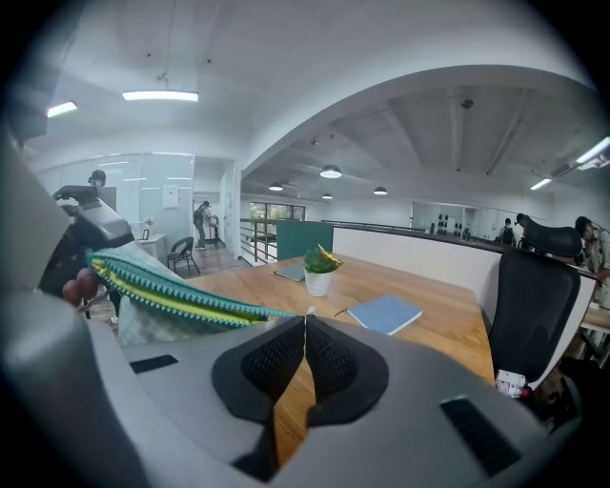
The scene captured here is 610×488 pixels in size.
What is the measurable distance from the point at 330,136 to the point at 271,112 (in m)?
1.70

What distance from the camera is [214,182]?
10.609ft

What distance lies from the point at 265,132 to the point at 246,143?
39.54 inches

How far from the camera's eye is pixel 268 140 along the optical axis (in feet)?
6.60

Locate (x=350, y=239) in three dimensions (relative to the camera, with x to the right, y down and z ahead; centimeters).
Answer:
(31.2, -4.0, 100.9)

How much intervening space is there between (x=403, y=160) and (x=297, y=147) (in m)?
3.34

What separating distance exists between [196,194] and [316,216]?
4.17 metres

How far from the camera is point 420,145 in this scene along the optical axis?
8.967 feet

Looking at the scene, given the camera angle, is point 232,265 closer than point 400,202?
Yes

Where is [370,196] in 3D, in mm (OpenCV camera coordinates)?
(2464, -1885, 5173)

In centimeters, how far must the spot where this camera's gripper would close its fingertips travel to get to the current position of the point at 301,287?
47.4

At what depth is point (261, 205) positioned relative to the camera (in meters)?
4.87

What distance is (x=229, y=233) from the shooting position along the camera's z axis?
3.37 metres

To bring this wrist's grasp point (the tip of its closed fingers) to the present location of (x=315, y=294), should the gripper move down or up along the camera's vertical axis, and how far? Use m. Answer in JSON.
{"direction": "down", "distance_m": 0.124}

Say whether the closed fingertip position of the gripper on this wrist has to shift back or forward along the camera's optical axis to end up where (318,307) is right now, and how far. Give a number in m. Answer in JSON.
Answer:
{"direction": "forward", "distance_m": 0.330}

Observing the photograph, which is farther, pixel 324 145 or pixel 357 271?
pixel 324 145

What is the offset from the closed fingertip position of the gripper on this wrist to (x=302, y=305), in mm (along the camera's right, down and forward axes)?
(-7, 141, 336)

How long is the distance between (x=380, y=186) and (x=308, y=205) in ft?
9.44

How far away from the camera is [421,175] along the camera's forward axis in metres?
3.79

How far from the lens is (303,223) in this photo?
1.29m

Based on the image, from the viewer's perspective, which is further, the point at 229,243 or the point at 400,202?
the point at 400,202

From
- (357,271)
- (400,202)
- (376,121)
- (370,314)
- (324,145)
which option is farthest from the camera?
(400,202)

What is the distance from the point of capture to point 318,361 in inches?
3.21

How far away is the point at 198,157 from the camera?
230.0 centimetres

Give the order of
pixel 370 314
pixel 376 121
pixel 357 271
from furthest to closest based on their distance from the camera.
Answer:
pixel 376 121, pixel 357 271, pixel 370 314

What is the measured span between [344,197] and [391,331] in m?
5.83

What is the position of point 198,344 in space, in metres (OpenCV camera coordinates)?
(-0.053, 0.049, 0.053)
